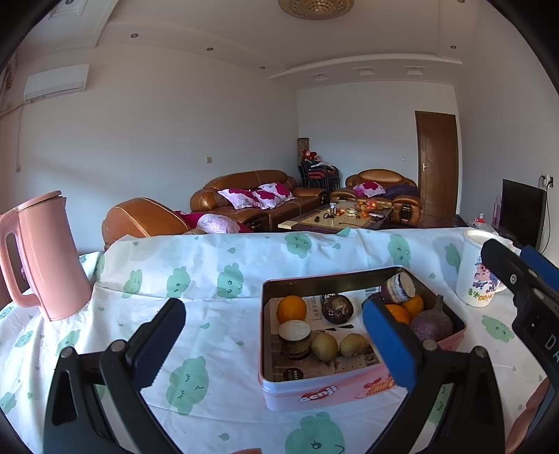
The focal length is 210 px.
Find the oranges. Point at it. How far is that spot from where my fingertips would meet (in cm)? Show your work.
Where the fingertips would meet: at (273, 294), depth ≈ 13.1 cm
Oranges: at (292, 308), depth ≈ 23.2 cm
Ahead = object depth - fingertip depth = 23.2 - 13.1 = 10.1 cm
Right of the fingertips ≈ 2.1 cm
Down from the fingertips ≈ 4.3 cm
Distance = √(ahead² + right² + down²) = √(10.1² + 2.1² + 4.3²) = 11.2 cm
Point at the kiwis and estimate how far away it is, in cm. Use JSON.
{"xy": [324, 346], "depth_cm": 18.1}
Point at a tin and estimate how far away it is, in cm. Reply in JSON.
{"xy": [316, 393], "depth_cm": 12.6}
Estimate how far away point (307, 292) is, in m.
0.274
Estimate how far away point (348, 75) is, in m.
3.062
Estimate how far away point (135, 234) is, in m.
1.100
